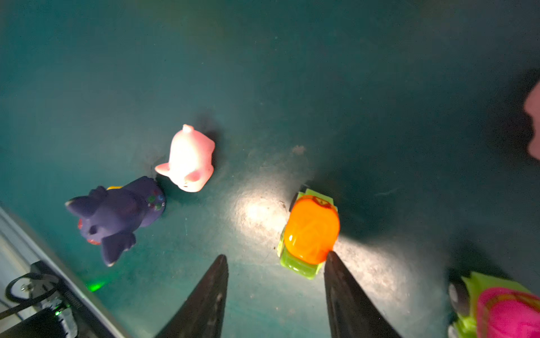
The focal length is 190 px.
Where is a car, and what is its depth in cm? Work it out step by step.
Position in the image: (310, 234)
Edge pixels: (285, 225), (334, 243)
Size in pixels = √((334 − 285)² + (243 − 225)²) = 52 px
True size ≈ 2.5 cm
Depth = focal length × true size / size in pixels = 190 × 2.5 / 52 = 9.1 cm
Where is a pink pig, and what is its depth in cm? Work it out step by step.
Position in the image: (188, 169)
Edge pixels: (174, 182), (206, 136)
Size in pixels = √((206 − 174)² + (182 − 136)²) = 56 px
True size ≈ 4.0 cm
Depth = focal length × true size / size in pixels = 190 × 4.0 / 56 = 13.6 cm
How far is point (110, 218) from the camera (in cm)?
12.8
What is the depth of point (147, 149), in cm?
18.6
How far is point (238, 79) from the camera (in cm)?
14.4
